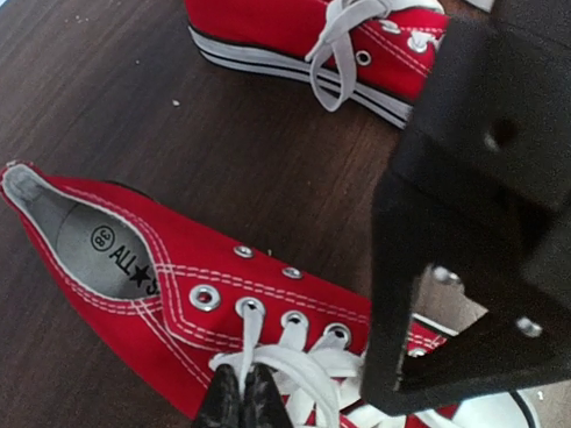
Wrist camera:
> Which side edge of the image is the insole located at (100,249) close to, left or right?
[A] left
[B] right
[A]
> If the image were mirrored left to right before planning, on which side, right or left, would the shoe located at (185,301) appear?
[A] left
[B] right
[B]
